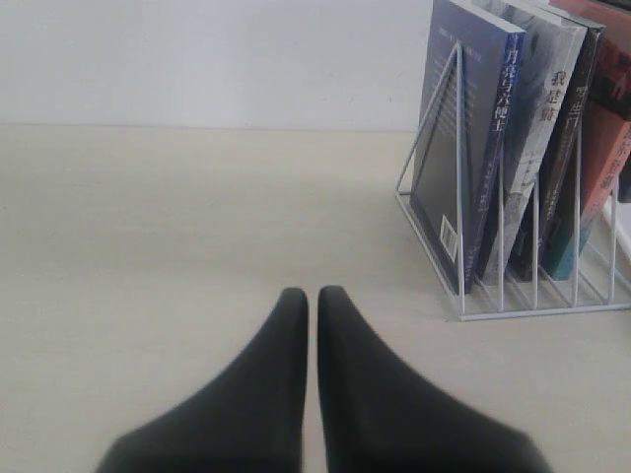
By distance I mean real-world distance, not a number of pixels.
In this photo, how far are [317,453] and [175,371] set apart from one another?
0.377ft

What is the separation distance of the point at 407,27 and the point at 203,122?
30.0cm

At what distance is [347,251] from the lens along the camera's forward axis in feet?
1.497

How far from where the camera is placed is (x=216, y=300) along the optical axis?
0.398 meters

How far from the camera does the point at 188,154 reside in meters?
0.618

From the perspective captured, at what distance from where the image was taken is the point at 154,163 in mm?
596

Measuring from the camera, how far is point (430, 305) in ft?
1.311

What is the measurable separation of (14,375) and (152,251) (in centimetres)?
14.9

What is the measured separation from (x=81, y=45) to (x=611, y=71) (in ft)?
1.940

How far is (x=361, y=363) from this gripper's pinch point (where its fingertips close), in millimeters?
39

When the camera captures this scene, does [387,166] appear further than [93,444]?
Yes

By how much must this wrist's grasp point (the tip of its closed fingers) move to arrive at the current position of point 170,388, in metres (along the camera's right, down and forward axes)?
(-0.098, 0.085, 0.207)

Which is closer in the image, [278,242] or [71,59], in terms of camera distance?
[278,242]

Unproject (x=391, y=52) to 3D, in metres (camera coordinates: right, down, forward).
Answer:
(0.102, -0.211, 0.636)

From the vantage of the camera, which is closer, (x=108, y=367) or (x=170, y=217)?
(x=108, y=367)

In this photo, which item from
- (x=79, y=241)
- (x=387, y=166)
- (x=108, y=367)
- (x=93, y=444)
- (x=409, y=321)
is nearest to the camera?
(x=93, y=444)

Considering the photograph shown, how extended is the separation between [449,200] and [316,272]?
0.429 feet

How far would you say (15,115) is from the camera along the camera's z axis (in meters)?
0.675

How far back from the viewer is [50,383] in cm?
32.8

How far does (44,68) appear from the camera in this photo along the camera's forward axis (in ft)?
2.105

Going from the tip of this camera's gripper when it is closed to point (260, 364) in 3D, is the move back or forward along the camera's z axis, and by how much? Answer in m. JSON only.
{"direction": "back", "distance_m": 0.038}

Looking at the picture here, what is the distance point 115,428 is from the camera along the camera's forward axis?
0.302 m

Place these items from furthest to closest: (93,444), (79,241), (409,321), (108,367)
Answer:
1. (79,241)
2. (409,321)
3. (108,367)
4. (93,444)

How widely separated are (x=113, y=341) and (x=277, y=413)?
1.096 feet

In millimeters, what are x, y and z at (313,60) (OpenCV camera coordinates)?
(-1, -202, 637)

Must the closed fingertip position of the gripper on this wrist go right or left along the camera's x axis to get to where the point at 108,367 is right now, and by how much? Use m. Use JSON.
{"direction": "left", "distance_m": 0.144}

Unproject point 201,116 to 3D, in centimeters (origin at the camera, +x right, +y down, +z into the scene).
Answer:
(-15.5, -13.6, 67.5)
